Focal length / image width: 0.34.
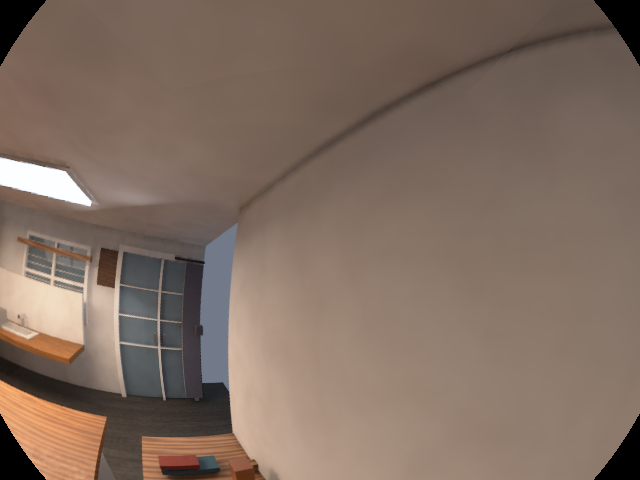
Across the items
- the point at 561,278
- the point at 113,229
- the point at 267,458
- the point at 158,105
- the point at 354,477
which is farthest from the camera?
the point at 113,229

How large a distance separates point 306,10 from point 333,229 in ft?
1.948

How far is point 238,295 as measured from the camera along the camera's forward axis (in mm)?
1269

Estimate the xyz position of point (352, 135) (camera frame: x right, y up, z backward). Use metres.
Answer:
(0.108, 0.348, -0.668)

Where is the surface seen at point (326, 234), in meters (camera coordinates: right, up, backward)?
(0.020, 0.017, -0.687)

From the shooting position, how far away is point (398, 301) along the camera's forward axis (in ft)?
1.461

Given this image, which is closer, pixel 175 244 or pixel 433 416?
pixel 433 416

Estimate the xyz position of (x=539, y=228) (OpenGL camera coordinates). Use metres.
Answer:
(0.367, 0.019, -0.235)

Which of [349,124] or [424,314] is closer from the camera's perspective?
[424,314]

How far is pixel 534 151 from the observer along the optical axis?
0.788 ft

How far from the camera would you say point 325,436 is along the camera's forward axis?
502 mm

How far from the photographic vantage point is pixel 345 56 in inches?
15.59

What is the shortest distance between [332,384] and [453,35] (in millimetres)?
953

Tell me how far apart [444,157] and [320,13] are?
41.6 cm

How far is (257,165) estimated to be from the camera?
93.3cm

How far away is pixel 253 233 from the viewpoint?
1.217m

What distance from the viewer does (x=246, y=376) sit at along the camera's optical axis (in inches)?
40.40

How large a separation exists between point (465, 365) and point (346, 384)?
0.327 meters

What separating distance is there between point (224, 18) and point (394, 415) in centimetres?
96.9

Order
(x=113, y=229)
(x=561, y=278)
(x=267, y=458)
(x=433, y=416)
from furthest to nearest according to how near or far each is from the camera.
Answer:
1. (x=113, y=229)
2. (x=267, y=458)
3. (x=433, y=416)
4. (x=561, y=278)

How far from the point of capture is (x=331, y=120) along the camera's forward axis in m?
0.640

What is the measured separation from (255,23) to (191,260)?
336.9cm

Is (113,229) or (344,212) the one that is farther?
(113,229)
